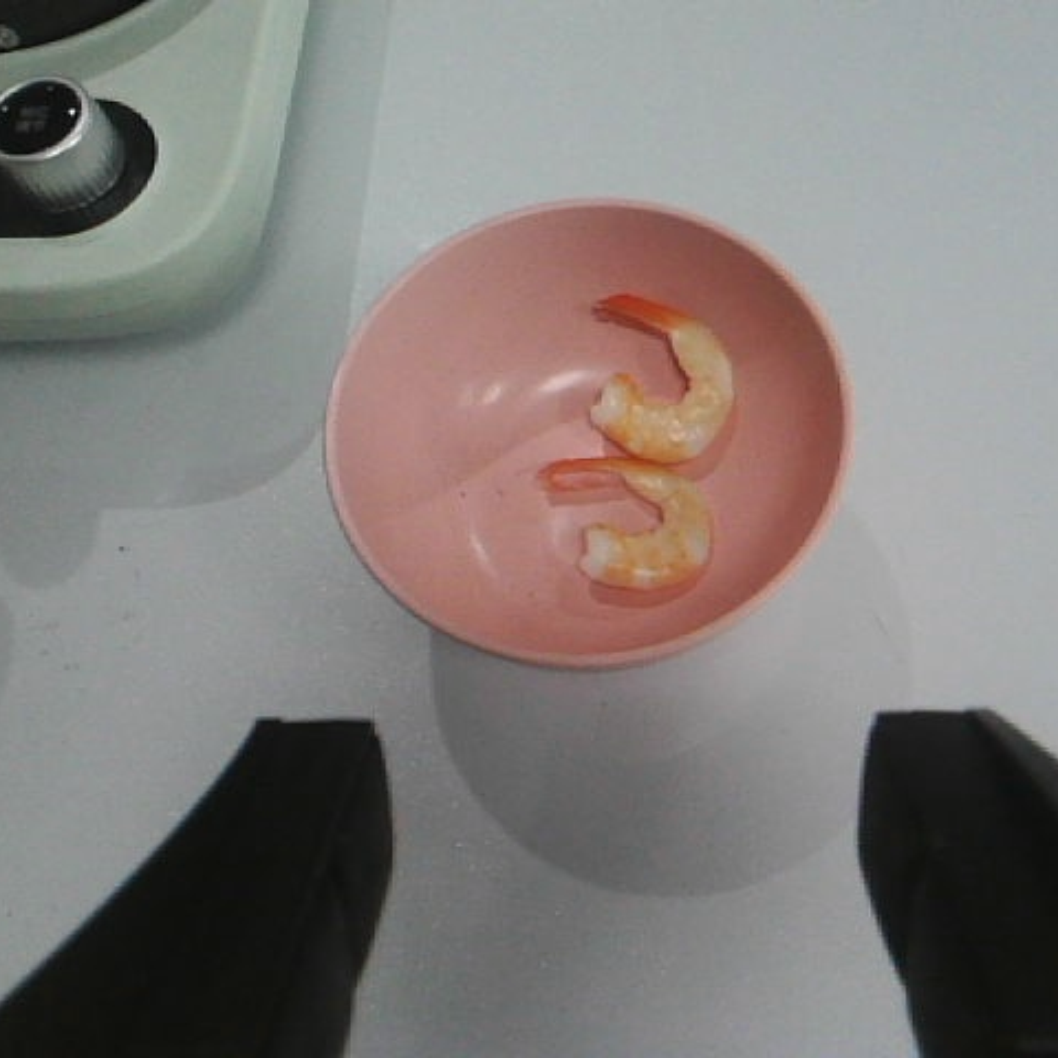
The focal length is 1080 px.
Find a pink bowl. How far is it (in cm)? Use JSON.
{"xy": [468, 380], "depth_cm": 32.2}
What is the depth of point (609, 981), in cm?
27.6
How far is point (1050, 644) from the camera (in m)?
0.305
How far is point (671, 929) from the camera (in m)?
0.280
